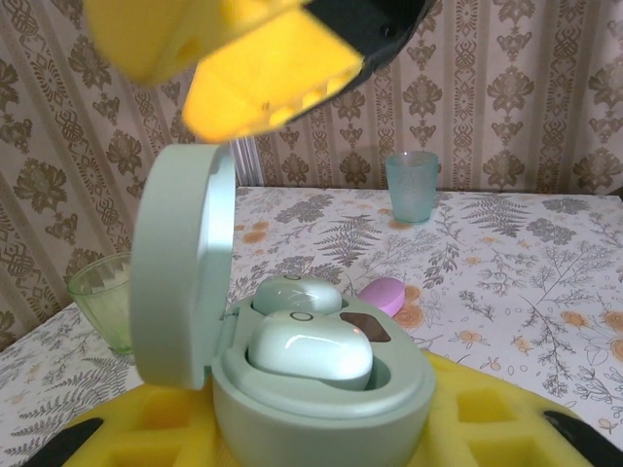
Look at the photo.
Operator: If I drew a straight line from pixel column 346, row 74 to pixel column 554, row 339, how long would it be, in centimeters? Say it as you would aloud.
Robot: thirty-four centimetres
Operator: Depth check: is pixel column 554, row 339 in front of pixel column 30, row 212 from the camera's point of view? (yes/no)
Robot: yes
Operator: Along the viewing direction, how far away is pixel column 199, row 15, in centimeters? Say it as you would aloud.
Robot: six centimetres
